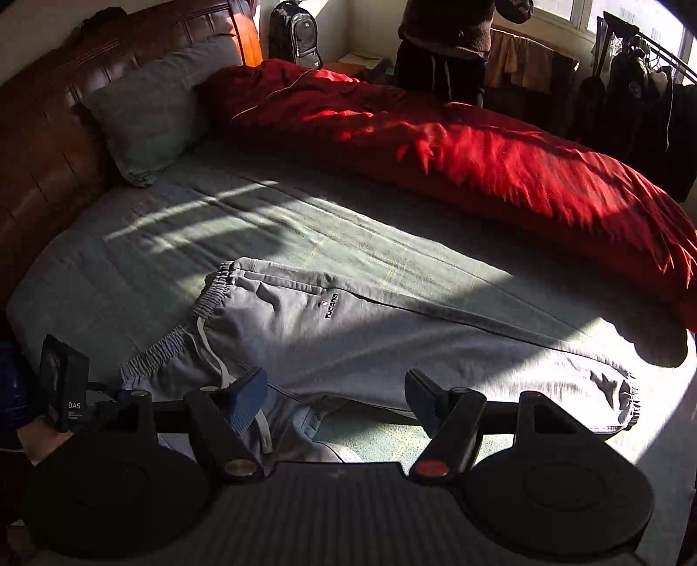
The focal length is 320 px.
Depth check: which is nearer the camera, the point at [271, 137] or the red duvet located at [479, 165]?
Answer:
The red duvet located at [479, 165].
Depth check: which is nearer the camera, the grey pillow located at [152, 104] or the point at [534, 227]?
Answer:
The point at [534, 227].
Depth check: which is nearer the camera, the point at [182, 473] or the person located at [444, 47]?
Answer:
The point at [182, 473].
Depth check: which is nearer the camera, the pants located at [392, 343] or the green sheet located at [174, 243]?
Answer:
The pants.
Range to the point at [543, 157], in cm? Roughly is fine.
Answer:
67 centimeters.
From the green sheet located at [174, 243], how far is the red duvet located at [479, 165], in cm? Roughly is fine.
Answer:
73 centimeters.
